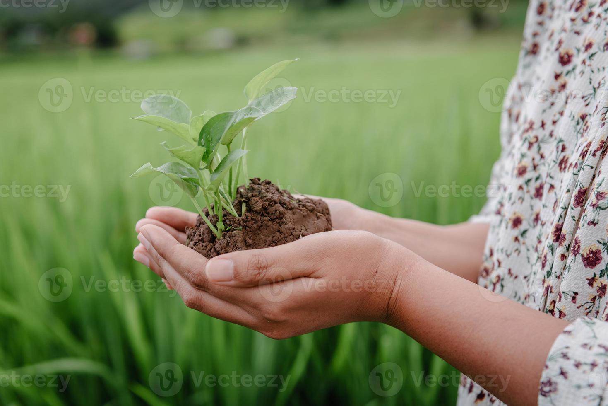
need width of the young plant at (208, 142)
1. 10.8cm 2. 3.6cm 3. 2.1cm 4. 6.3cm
1
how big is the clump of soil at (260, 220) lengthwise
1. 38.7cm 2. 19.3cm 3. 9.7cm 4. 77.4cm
3
